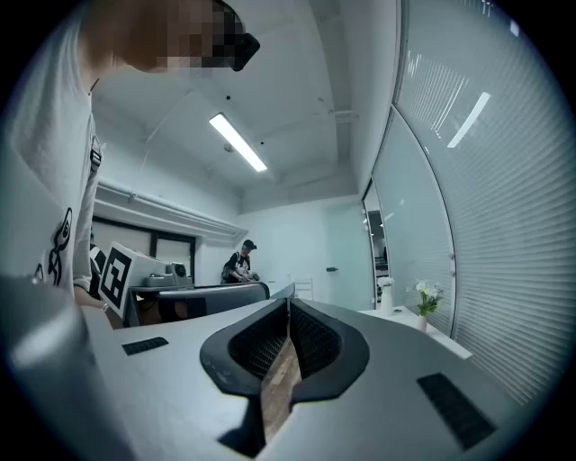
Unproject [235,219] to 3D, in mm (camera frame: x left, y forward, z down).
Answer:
(1434, 3462, -333)

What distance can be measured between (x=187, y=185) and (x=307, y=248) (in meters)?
2.73

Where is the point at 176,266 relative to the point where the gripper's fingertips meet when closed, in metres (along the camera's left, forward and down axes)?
(0.137, 0.035, -0.009)

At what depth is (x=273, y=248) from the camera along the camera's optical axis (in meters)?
3.07

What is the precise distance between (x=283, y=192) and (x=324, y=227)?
1322mm

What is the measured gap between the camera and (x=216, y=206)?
2.89 m

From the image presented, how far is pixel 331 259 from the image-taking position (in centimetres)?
260.2

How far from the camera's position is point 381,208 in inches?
62.89

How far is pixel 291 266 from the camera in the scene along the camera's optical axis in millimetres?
2859

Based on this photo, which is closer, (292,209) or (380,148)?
(380,148)

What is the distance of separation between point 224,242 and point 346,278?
2.89 m

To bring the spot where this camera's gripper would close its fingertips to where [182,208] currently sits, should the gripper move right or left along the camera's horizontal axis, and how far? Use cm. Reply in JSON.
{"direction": "left", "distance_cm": 169.2}

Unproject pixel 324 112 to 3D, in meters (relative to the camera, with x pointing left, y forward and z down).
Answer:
(-0.529, 1.610, -1.779)

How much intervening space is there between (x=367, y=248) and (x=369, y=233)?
304 millimetres

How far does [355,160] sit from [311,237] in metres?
1.78

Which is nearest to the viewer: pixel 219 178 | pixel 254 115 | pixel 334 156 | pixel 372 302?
pixel 254 115

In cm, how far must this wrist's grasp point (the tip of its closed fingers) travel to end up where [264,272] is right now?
312.5

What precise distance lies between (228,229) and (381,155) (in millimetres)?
3178

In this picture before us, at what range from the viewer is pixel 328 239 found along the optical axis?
2.69 metres

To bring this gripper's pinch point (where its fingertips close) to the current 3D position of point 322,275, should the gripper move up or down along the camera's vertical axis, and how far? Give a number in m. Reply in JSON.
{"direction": "down", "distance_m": 0.838}

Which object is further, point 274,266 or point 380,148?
point 274,266

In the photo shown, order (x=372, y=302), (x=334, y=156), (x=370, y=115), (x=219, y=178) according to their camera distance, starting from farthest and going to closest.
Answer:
(x=219, y=178), (x=334, y=156), (x=372, y=302), (x=370, y=115)

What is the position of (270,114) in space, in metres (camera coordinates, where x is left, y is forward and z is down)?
(0.296, 1.749, -1.859)

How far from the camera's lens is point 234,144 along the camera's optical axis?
1.63 metres

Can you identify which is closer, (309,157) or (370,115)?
(370,115)

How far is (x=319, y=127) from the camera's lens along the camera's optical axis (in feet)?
6.67

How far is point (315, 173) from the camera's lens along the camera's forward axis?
304.8 centimetres
